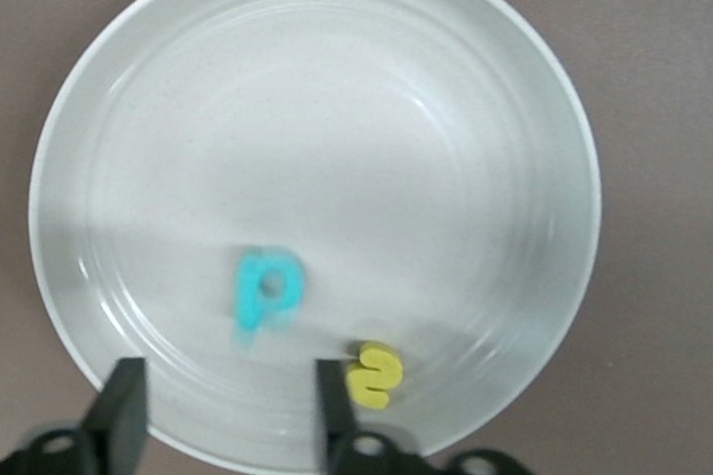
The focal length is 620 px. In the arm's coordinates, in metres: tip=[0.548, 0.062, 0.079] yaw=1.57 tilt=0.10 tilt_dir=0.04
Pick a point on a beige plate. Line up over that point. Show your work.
Beige plate: at (317, 89)
Where the gripper would land: (242, 284)
Error right in the picture ≈ 0.029 m
Error up in the picture ≈ 0.074 m
Picture right, in the arm's axes = (cos(yaw), sin(yaw)) = (cos(1.57), sin(1.57)) = (0.001, 1.000)
Picture up, in the arm's axes = (-sin(yaw), cos(yaw)) = (-1.000, 0.001)
Move = error right × picture right + error up × picture up = 0.029 × (0.001, 1.000) + 0.074 × (-1.000, 0.001) = (-0.074, 0.029) m
New position = tip + move = (0.548, 0.062) + (-0.074, 0.029) = (0.474, 0.091) m
Distance to move = √((-0.074)² + 0.029²) = 0.079 m
Already lined up (within 0.02 m)? 0.079 ≥ 0.02, so no
